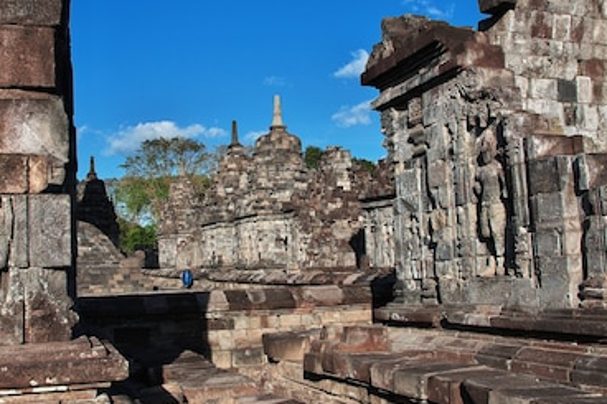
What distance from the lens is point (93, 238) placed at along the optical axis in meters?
27.0

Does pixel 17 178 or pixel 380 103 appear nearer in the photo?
pixel 17 178

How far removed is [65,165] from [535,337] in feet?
13.0

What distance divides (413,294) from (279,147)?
19.4 metres

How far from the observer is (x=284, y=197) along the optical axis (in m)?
26.2

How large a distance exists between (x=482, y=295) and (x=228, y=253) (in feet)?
72.3

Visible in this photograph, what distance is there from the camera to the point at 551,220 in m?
6.25

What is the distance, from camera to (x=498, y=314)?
6.69 m

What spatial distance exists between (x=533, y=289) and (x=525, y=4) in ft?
9.39

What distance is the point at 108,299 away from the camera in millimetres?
9108

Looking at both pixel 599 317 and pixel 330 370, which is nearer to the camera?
pixel 599 317

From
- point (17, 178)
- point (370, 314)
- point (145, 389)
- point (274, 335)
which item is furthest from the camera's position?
point (370, 314)

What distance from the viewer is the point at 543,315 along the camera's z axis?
6.17m

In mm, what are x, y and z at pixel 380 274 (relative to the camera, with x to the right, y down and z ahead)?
(1151, 1094, 11222)

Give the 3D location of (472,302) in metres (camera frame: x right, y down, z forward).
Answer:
(1.62, 0.97, 7.18)

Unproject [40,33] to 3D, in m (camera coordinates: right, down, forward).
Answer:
(-1.92, -1.22, 5.30)

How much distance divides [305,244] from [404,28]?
15269 millimetres

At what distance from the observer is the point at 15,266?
4898 mm

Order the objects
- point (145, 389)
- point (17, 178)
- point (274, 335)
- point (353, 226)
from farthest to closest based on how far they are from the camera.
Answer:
point (353, 226) > point (274, 335) > point (145, 389) > point (17, 178)

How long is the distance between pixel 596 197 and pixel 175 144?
191 ft

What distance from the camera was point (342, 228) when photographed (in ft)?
74.0

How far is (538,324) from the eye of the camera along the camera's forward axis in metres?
6.05

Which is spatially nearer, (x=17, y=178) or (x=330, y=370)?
(x=17, y=178)
